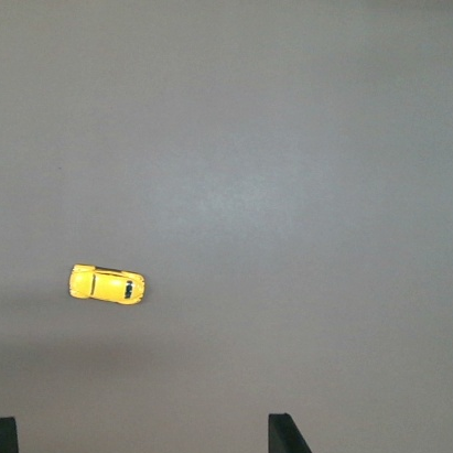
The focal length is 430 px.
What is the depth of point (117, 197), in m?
0.614
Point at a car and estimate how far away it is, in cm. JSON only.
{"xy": [106, 287], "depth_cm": 58.5}
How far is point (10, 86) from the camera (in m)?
0.601
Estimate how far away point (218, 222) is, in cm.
61.8
